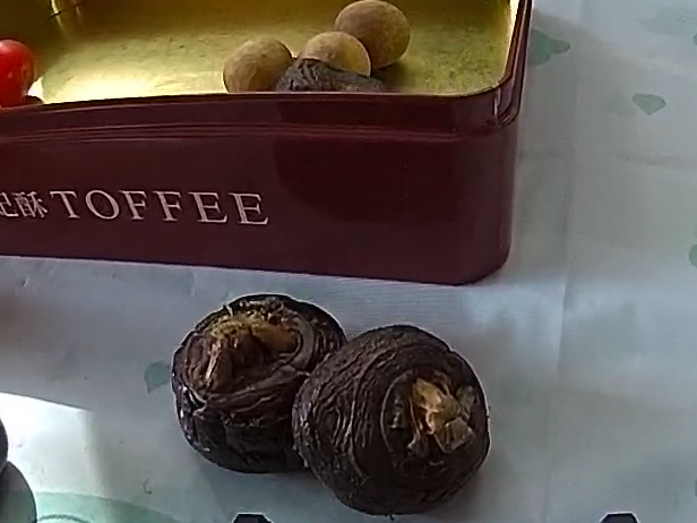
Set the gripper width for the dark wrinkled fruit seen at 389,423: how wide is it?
3.3 centimetres

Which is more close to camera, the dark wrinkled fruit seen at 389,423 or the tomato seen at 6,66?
The dark wrinkled fruit

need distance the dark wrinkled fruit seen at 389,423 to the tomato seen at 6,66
22.1 centimetres

